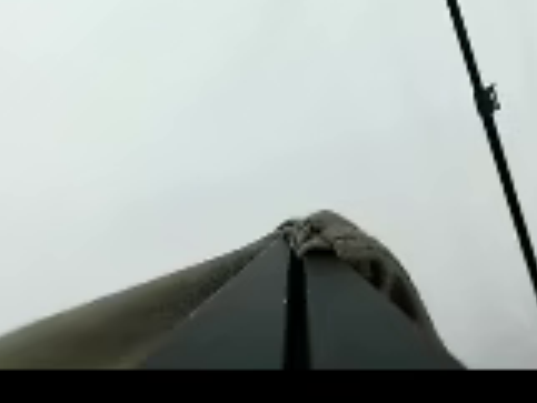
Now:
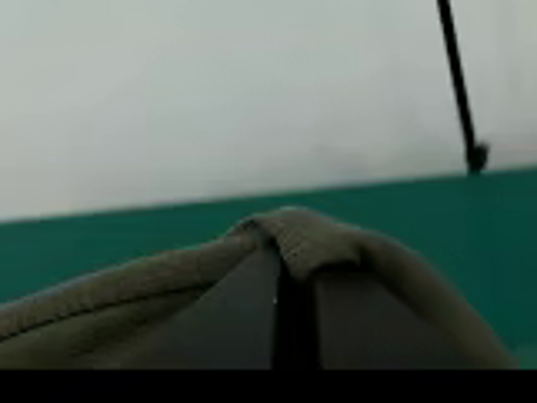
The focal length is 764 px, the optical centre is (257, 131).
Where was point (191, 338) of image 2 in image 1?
on the gripper
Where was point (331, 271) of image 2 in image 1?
on the gripper
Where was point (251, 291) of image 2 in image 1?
on the gripper
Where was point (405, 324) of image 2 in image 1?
on the gripper
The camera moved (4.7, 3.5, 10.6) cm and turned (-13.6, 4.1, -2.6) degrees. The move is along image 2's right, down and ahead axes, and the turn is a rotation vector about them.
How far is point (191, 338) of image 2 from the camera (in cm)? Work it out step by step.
Match in image 1: it moves with the camera, so can't triangulate
Depth: about 11.4 cm
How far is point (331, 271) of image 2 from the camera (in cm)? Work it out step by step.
Match in image 1: it moves with the camera, so can't triangulate
Depth: about 14.4 cm
